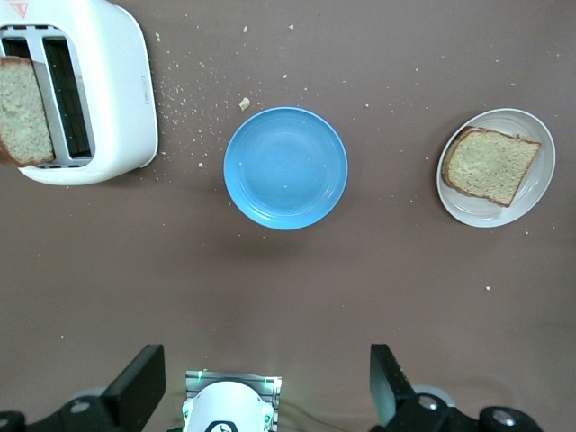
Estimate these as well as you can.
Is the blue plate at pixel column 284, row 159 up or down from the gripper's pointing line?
Up.
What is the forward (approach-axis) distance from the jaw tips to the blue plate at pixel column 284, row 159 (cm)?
About 41.7 cm.
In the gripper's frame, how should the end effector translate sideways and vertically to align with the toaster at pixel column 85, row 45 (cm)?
Left: 21.0 cm and up: 22.9 cm.
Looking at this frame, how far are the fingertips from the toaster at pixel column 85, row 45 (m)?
About 0.383 m.
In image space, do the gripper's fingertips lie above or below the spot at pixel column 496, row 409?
Above.
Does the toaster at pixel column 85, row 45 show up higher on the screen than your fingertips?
Yes.
